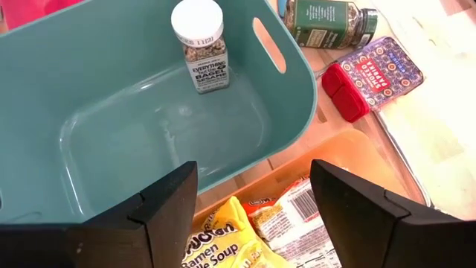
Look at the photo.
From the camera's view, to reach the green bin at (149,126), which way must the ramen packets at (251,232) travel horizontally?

Left

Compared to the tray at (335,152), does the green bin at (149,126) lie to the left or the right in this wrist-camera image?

Left

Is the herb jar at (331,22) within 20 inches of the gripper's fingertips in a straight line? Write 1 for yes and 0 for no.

1

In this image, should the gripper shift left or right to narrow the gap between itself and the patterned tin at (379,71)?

Right

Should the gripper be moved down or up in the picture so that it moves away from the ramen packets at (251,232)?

Up

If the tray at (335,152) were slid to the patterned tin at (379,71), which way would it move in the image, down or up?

Up

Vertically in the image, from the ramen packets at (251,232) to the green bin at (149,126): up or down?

Up

